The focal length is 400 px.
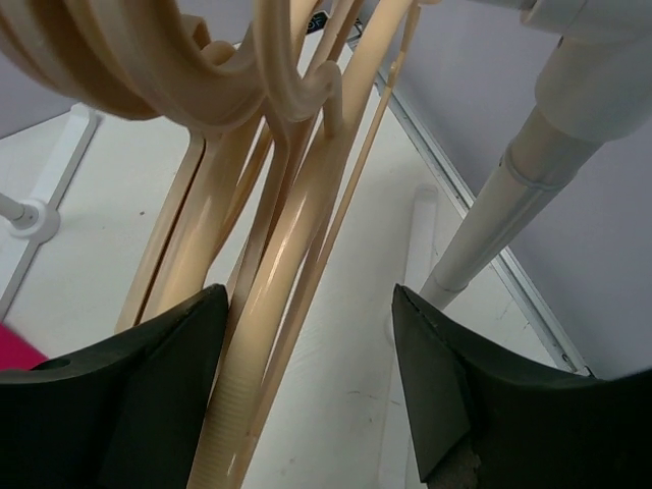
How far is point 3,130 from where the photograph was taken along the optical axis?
592mm

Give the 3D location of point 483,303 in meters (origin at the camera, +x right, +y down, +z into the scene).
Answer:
(0.197, 0.066, 0.498)

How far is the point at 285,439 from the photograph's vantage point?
460 millimetres

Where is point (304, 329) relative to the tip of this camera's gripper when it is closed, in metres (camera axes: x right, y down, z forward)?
(-0.021, 0.082, 0.349)

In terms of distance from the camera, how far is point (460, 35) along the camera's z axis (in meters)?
0.46

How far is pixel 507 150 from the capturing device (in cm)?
12.2

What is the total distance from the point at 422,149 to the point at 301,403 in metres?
0.38

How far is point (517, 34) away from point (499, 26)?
0.03 metres

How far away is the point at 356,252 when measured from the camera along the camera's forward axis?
0.53 meters

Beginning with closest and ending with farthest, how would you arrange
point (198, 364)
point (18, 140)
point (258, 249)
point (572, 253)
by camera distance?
point (198, 364) → point (258, 249) → point (572, 253) → point (18, 140)

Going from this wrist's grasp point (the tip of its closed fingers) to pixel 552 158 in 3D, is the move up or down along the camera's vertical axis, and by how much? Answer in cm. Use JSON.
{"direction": "up", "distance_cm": 4.1}

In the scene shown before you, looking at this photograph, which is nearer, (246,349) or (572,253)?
(246,349)

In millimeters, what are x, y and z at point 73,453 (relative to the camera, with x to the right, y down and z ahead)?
(-40, 32, 63)

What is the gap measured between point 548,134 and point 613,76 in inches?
0.96

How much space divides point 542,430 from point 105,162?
0.65 metres

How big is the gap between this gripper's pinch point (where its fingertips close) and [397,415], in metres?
0.36

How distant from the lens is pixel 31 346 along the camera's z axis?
500mm

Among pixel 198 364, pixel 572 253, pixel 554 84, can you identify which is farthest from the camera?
pixel 572 253

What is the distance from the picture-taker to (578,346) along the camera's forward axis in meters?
0.50

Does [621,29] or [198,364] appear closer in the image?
[621,29]

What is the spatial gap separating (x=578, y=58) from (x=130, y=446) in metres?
0.12

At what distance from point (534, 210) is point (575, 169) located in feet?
0.08

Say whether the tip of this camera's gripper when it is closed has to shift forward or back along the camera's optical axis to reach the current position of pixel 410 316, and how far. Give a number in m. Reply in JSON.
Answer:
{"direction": "back", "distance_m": 0.026}

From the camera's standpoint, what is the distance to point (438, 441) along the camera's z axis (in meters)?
0.09

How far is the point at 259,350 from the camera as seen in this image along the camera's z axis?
12.7 cm

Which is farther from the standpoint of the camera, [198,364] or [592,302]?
[592,302]

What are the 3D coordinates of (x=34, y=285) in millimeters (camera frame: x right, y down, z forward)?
(-391, 47, 528)
